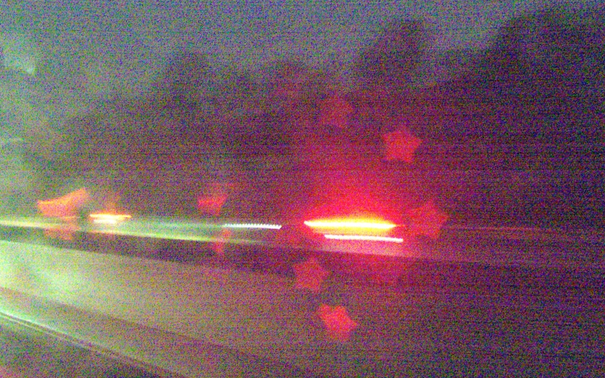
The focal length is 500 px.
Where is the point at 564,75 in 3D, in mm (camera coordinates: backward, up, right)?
(-34510, 7114, 16738)

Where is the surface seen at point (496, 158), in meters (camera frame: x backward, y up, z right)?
(-26.80, 1.52, 9.75)

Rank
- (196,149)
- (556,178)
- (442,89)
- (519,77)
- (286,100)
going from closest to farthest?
(556,178) < (519,77) < (442,89) < (196,149) < (286,100)

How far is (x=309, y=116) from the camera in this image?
159 feet

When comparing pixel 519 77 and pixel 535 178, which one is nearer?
pixel 535 178

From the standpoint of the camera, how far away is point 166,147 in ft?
207

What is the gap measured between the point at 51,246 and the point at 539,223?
75.0 ft

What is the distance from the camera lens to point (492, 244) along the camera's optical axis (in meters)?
25.1

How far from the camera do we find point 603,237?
2251 cm

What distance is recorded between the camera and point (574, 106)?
3503 cm

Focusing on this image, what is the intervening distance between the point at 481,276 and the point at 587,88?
3471 centimetres

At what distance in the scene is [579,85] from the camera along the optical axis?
34.8 metres

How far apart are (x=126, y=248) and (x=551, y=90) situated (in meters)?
37.0

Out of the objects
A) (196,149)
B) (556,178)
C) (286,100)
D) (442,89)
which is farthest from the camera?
(286,100)

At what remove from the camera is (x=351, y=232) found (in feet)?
55.5

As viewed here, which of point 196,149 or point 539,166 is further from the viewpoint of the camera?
point 196,149

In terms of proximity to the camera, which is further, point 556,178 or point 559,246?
point 556,178

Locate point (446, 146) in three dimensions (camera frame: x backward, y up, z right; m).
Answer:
(-28.26, 2.25, 7.69)

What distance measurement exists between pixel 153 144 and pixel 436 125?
42239 millimetres

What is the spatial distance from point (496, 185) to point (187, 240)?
22.6m

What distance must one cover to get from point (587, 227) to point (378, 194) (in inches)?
409

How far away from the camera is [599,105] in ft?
101

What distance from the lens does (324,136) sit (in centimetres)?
4467
